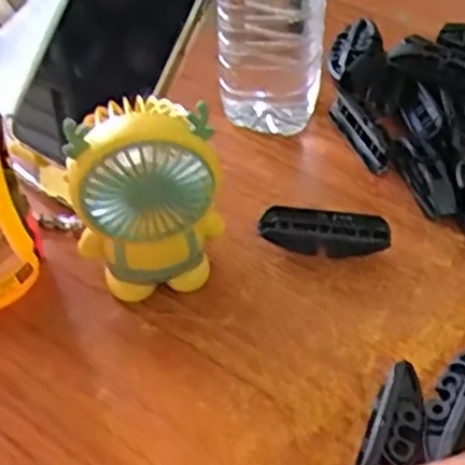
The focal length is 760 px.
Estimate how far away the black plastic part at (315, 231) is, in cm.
42.4
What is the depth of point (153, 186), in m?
0.35
